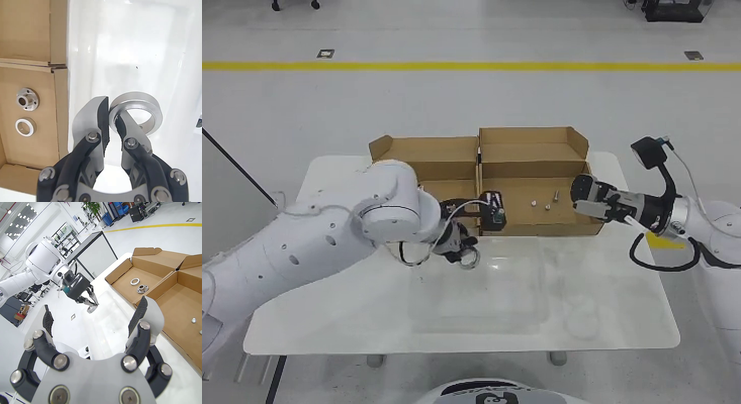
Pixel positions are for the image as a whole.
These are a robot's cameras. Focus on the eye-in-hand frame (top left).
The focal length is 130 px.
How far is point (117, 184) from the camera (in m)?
0.373
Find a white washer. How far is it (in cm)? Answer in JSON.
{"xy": [25, 127], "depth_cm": 33.5}
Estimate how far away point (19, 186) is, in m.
0.329
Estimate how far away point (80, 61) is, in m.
0.268
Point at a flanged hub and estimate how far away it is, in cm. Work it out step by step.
Pixel: (26, 99)
Endpoints: (19, 91), (37, 107)
Size in the image = sqrt((37 - 19)^2 + (107 - 91)^2) = 24 px
Physical size ≈ 5.7 cm
Distance = focal length * physical size / size in the image = 130 * 5.7 / 24 = 30.9 cm
